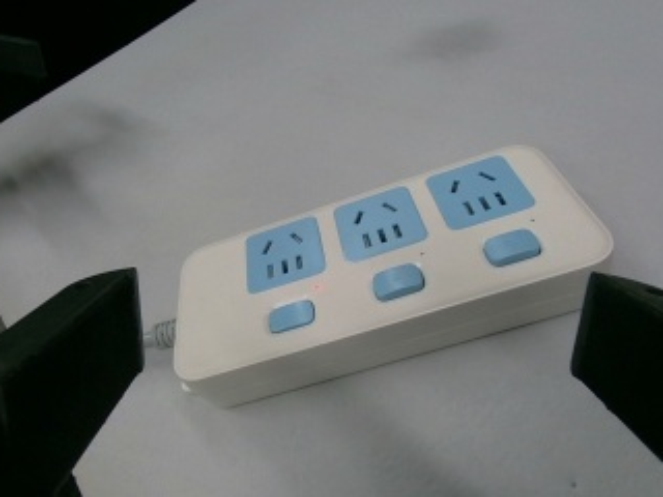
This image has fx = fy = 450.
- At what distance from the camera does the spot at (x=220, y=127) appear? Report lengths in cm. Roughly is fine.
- ~34cm
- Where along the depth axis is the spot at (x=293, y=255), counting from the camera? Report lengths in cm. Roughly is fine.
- ~19cm
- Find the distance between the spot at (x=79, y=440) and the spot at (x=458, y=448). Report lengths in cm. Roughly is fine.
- ~13cm
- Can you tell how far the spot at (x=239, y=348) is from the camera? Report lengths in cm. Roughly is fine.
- ~17cm
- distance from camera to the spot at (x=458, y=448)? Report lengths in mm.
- ~153mm
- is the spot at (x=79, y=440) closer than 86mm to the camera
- yes
